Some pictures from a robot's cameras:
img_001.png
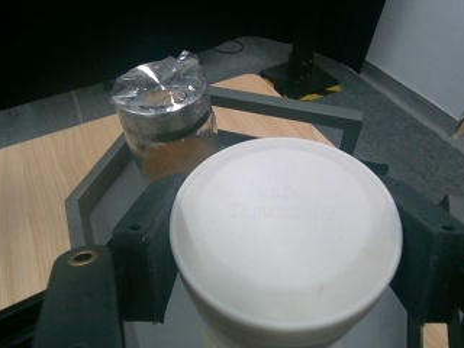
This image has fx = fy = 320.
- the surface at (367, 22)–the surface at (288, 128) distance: 139.5 cm
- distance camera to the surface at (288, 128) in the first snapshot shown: 55.1 cm
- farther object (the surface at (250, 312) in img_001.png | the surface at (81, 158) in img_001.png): the surface at (81, 158) in img_001.png
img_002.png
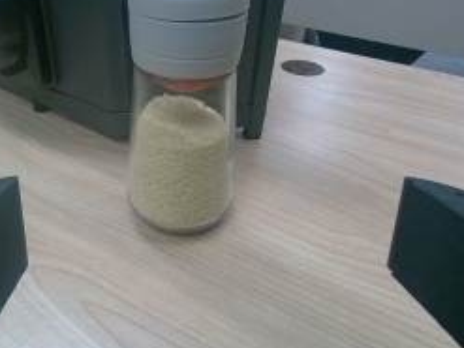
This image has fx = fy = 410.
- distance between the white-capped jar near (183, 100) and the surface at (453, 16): 150.0 cm
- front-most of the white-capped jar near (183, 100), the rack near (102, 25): the white-capped jar
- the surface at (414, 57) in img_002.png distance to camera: 180.5 cm
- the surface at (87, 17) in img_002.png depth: 28.6 cm
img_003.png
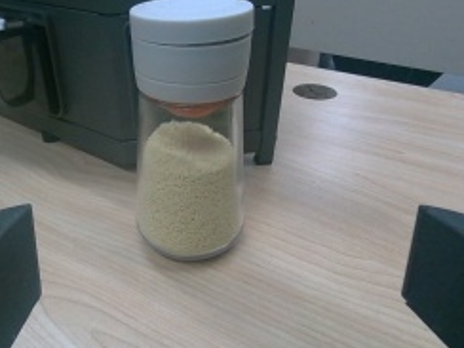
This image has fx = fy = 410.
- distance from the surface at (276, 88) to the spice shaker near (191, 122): 13.2 cm
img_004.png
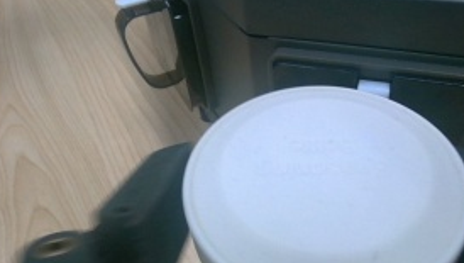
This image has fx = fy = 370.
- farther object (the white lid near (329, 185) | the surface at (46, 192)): the surface at (46, 192)
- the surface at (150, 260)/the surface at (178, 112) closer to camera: the surface at (150, 260)
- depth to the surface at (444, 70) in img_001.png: 136.2 cm
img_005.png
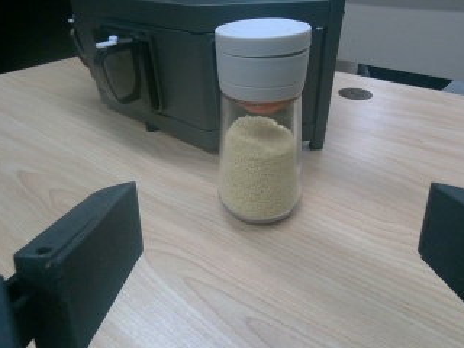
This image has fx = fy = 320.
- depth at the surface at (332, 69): 29.5 cm
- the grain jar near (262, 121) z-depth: 21.3 cm
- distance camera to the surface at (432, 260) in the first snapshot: 6.8 cm
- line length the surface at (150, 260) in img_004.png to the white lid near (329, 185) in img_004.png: 3.9 cm
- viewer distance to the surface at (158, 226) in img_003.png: 24.8 cm
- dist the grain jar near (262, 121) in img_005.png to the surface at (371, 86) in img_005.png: 39.4 cm
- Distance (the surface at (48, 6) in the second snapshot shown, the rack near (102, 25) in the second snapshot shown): 6.0 cm
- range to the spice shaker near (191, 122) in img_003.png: 21.6 cm
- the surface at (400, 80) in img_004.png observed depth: 14.7 cm
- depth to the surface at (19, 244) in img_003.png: 8.0 cm
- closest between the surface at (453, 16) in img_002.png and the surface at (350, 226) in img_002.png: the surface at (350, 226) in img_002.png
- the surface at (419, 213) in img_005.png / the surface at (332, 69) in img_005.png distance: 15.4 cm
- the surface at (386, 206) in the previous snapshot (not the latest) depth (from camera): 7.1 cm
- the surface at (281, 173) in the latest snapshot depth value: 23.5 cm
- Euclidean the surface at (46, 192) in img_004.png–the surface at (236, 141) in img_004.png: 25.3 cm
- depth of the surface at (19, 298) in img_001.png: 36.6 cm
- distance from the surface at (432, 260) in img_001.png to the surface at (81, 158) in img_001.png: 52.6 cm
